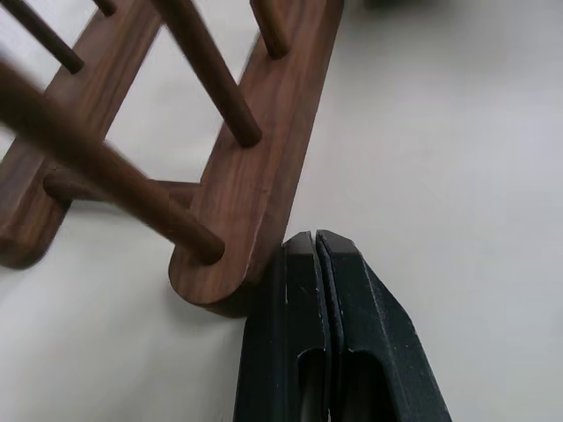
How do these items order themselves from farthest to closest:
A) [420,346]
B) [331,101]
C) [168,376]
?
[331,101]
[168,376]
[420,346]

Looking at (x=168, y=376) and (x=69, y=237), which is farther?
(x=69, y=237)

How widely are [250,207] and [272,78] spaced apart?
48 millimetres

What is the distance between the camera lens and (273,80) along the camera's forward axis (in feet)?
0.368

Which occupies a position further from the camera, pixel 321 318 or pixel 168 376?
pixel 168 376

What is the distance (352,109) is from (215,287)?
0.078m

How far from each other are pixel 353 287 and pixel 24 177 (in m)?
0.129

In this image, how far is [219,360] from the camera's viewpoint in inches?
3.56

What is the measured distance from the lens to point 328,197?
0.347 ft

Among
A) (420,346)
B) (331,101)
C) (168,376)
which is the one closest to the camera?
(420,346)

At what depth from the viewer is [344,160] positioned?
112 mm

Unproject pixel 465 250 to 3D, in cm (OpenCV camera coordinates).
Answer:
(4.9, 0.9, 9.1)

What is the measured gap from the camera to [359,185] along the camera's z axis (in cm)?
10.7

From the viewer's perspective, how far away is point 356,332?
0.201 ft

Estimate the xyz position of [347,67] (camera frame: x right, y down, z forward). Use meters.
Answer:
(0.025, -0.056, 0.130)

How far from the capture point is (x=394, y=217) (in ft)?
0.325

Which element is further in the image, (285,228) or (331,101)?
(331,101)

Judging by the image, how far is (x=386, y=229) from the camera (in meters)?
0.097

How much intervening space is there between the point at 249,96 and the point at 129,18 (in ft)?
0.342

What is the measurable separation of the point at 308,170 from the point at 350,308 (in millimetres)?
56

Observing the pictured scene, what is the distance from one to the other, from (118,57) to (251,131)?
0.105m

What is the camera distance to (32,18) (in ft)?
0.473

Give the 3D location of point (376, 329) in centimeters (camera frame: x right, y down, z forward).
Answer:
(1.7, 2.0, 6.2)
